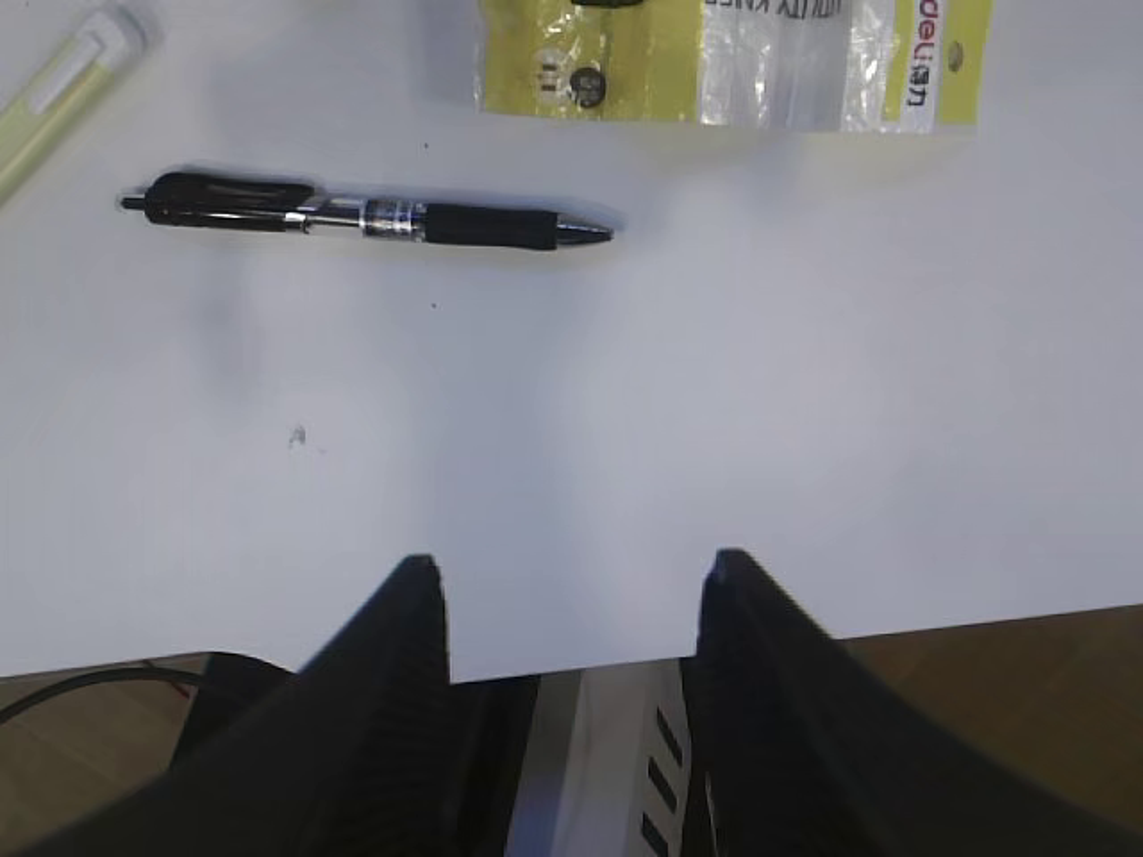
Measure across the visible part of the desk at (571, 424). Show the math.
Physical size ≈ 17.6 cm
Endpoints: (571, 124), (571, 666)
Size in the image = 666 - 124 = 542 px
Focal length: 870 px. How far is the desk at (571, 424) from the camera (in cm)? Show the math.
Distance = focal length * physical size / size in the image = 870 * 17.6 / 542 = 28.3 cm
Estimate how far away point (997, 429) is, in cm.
26.1
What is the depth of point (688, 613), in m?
0.289
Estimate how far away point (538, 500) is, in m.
0.284
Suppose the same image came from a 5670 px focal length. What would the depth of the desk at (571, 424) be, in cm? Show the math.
Distance = focal length * physical size / size in the image = 5670 * 17.6 / 542 = 184.1 cm
